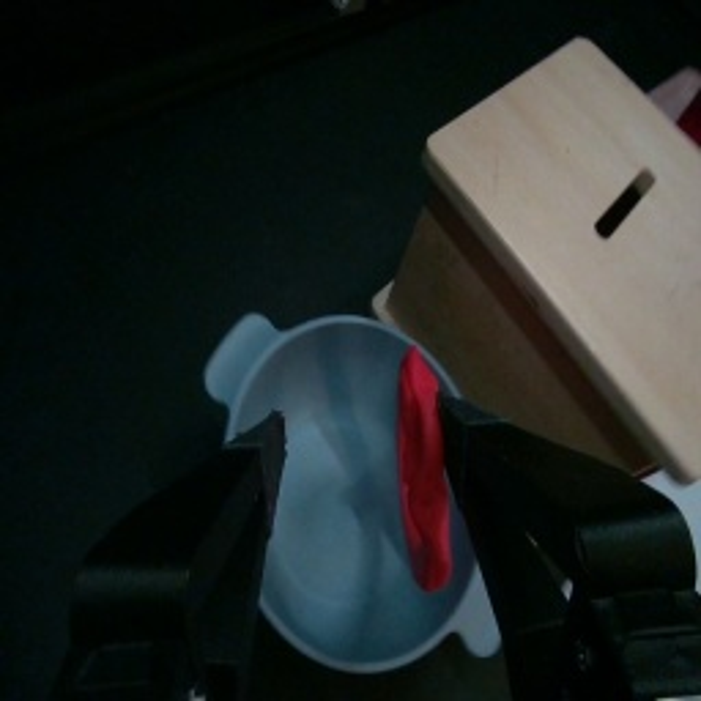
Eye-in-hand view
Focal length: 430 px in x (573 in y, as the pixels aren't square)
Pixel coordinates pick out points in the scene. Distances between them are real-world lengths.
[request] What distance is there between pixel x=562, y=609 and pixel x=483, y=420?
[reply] 0.04 meters
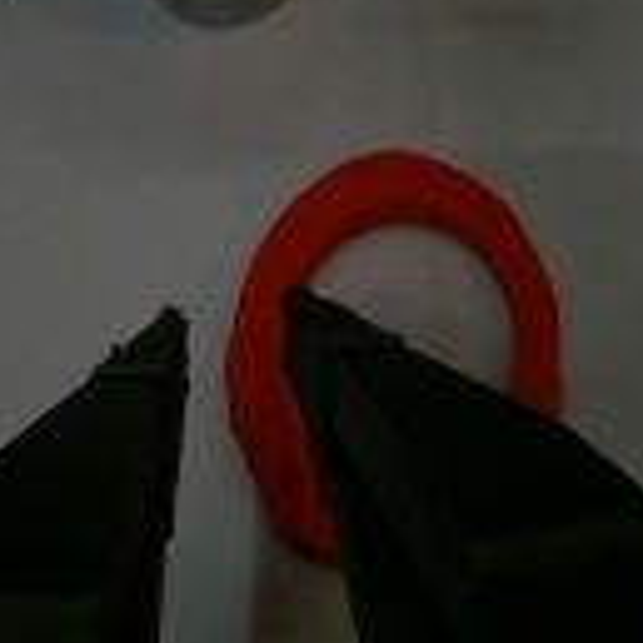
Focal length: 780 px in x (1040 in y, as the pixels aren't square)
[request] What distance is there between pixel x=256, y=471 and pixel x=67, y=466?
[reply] 0.10 meters
